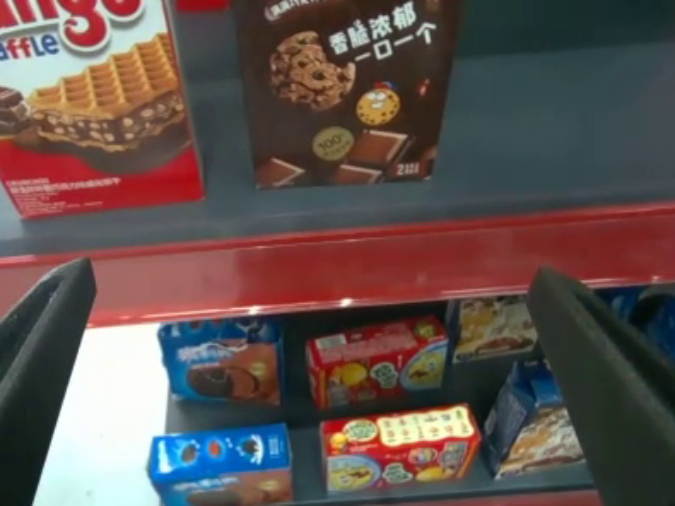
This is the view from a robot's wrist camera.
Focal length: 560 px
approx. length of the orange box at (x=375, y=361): 15.2 centimetres
